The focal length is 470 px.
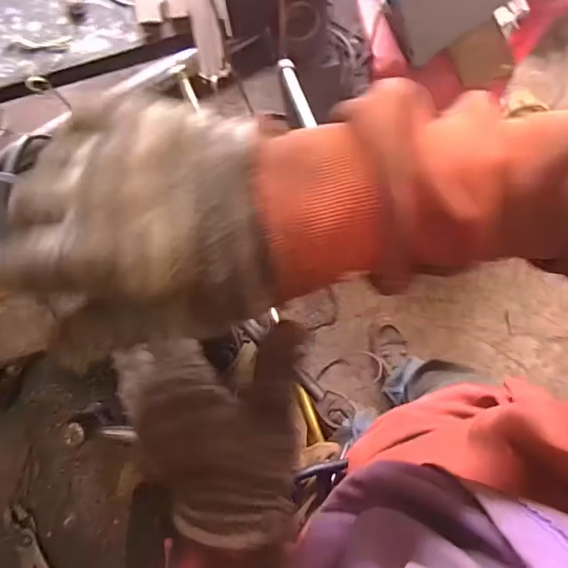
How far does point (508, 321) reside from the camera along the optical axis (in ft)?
4.380

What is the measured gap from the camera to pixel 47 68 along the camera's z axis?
3.508 feet

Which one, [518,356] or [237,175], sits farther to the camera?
[518,356]

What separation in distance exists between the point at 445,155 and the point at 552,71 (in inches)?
61.87

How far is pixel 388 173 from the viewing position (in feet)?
0.689

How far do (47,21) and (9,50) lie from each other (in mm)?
113

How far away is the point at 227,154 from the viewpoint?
21.2 centimetres

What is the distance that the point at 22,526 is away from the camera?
514mm

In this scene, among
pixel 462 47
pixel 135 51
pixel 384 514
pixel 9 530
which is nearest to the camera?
pixel 384 514

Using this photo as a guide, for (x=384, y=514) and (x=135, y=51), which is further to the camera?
(x=135, y=51)

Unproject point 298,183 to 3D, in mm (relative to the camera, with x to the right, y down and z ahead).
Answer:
(6, -45, 219)

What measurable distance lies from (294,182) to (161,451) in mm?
171

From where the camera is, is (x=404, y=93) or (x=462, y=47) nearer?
(x=404, y=93)

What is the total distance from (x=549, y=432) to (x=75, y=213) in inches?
15.29

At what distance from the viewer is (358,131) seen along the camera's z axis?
8.58 inches

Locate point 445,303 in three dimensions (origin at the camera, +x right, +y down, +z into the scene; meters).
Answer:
(0.453, 0.056, 1.332)

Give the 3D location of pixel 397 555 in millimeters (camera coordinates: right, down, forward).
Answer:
(60, 144, 242)

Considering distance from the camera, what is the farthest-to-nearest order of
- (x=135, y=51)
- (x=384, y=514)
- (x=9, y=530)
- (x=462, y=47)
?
(x=462, y=47), (x=135, y=51), (x=9, y=530), (x=384, y=514)

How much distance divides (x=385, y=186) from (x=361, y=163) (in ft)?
0.049

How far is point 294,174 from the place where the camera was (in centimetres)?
21.9

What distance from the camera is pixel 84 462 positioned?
21.00 inches

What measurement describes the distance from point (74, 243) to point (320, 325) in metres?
1.184

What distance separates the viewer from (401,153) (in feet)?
0.692
